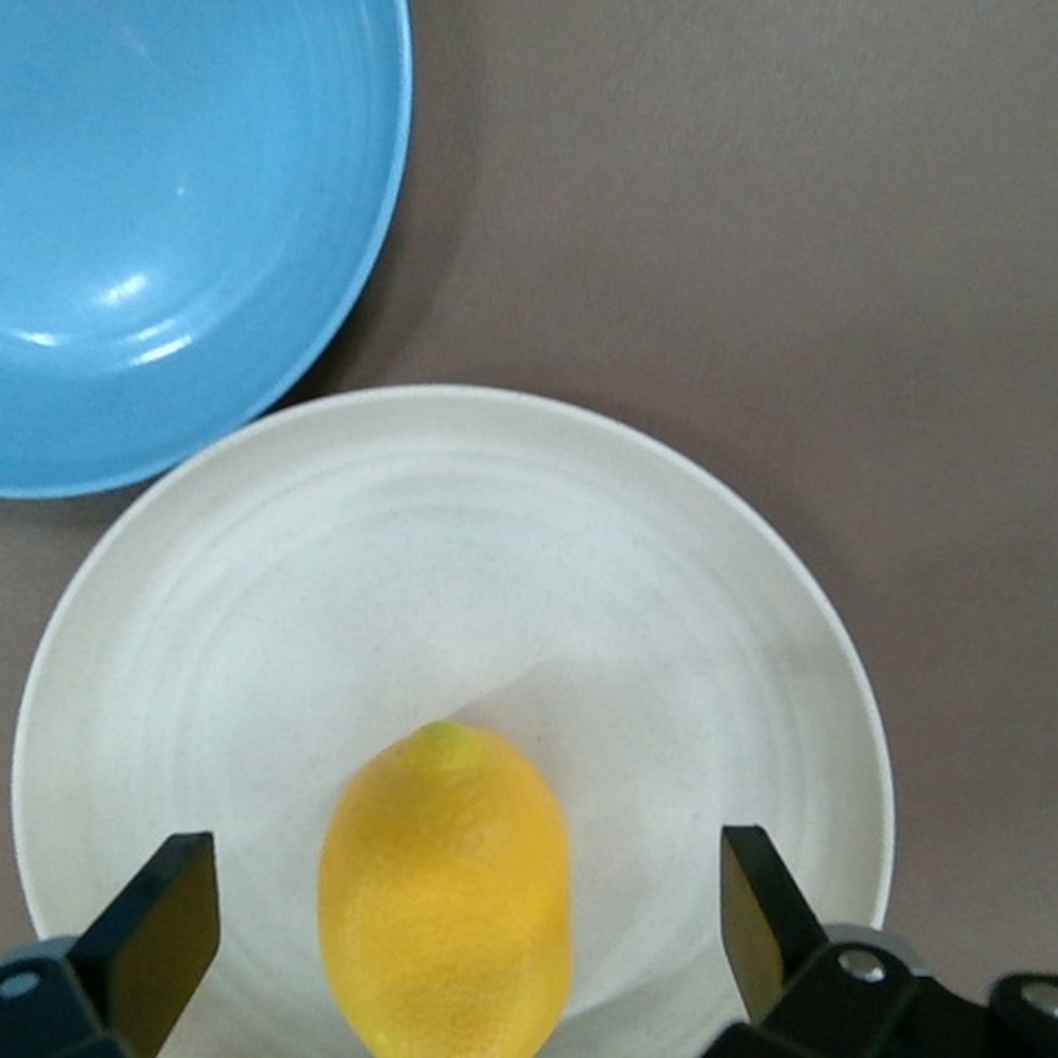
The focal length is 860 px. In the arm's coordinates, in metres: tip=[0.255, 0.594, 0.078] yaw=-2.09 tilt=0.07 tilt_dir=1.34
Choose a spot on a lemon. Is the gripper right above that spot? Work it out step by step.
Lemon: pixel (448, 887)
Where the gripper would land: (489, 765)
Error right in the image ≈ -0.008 m
Error up in the image ≈ -0.021 m
Image right, in the arm's axes = (cos(yaw), sin(yaw)) = (cos(-2.09), sin(-2.09)) = (-0.496, -0.868)
Image up, in the arm's axes = (-sin(yaw), cos(yaw)) = (0.868, -0.496)
Move = error right × image right + error up × image up = -0.008 × (-0.496, -0.868) + (-0.021) × (0.868, -0.496) = (-0.014, 0.017) m
Goal = tip + move = (0.255, 0.594) + (-0.014, 0.017) = (0.241, 0.611) m
Length of the move = √((-0.014)² + 0.017²) = 0.022 m
Lined up (within 0.02 m)? 0.022 ≥ 0.02, so no
